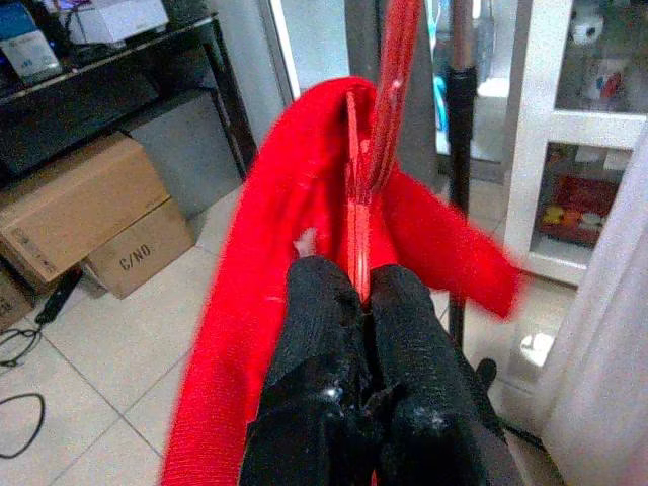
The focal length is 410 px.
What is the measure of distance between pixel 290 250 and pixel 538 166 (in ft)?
2.775

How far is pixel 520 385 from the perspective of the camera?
861 millimetres

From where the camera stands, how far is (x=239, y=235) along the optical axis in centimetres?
15.9

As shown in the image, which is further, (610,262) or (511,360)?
(511,360)

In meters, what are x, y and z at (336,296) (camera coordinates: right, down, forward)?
(0.002, 0.011, 0.076)

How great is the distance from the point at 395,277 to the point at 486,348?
3.145ft

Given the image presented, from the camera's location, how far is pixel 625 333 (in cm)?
44.1

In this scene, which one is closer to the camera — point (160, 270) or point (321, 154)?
point (321, 154)

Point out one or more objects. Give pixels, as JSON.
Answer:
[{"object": "thin red hanger", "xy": [378, 153]}]

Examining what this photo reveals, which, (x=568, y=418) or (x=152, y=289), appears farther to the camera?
(x=152, y=289)

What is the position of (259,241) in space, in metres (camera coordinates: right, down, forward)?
(-0.025, 0.002, 0.158)

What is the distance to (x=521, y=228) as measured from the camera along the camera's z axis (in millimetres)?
955

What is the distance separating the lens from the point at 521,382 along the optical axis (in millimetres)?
863

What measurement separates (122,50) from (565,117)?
1.173m

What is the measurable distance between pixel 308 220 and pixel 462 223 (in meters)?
0.078

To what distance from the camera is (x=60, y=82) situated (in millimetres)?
1107

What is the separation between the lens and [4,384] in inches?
47.09

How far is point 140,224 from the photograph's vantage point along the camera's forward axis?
52.46 inches
